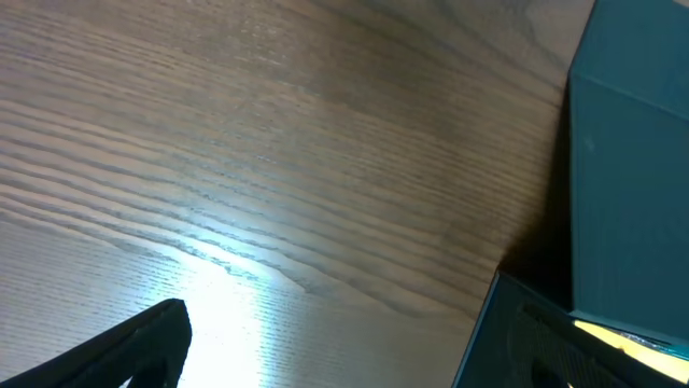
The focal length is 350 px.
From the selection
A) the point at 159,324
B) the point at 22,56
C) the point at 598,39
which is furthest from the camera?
the point at 598,39

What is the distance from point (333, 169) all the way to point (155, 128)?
0.125 m

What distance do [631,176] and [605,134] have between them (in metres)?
0.036

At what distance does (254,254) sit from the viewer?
25.9 cm

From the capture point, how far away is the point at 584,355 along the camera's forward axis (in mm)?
65

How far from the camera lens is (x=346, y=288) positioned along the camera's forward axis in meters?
0.272

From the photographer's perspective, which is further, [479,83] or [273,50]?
[479,83]

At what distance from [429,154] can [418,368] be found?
6.95 inches

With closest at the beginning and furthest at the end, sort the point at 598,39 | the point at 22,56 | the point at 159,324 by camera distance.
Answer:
the point at 159,324, the point at 22,56, the point at 598,39

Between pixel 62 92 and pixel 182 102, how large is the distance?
7.5 cm

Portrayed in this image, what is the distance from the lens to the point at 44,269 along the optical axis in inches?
9.49

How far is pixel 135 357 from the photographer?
0.073 metres

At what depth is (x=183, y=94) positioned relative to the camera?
237 mm

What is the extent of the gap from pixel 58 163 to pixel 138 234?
0.069m

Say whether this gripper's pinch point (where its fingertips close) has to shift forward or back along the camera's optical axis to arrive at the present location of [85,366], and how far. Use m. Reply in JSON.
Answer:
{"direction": "back", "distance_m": 0.034}

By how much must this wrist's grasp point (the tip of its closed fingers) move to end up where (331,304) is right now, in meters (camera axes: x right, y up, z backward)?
(-0.012, -0.051, -0.177)

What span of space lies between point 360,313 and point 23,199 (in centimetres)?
24.9

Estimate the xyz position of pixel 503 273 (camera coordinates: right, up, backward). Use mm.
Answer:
(127, -64, -285)

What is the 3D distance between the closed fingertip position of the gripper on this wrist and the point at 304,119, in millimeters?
181

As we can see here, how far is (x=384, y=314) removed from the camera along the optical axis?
0.280 meters

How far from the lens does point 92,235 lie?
0.242 m

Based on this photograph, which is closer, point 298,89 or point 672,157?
point 298,89

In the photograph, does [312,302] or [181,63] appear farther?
[312,302]

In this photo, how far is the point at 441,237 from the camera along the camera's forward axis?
10.88 inches

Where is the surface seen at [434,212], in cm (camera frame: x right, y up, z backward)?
(6.7, -1.4, -27.3)

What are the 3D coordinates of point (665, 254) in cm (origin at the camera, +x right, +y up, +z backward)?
(22.4, -4.2, -24.4)

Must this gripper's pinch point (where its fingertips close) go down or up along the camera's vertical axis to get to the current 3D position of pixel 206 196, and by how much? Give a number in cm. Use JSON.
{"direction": "up", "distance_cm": 3.3}
